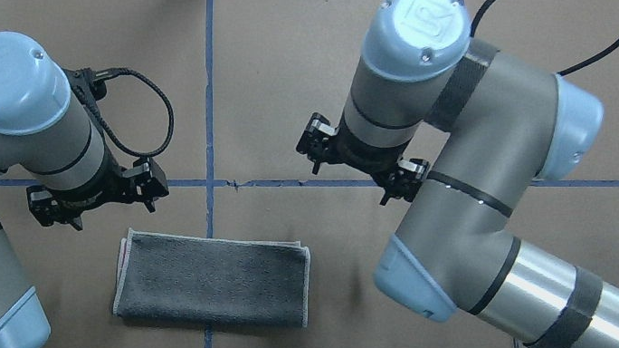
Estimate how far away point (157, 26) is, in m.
0.992
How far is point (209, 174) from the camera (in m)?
0.900
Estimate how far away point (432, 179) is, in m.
0.528
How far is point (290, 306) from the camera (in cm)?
81.6
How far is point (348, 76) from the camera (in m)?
0.968
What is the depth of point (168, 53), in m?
0.978
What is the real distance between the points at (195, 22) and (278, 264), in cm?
42.1
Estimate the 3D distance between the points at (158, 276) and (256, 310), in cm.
13.7
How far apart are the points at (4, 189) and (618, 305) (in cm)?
74.7
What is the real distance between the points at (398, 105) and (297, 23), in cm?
51.2
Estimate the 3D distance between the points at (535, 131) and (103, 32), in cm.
70.1
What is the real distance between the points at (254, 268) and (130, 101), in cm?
31.9
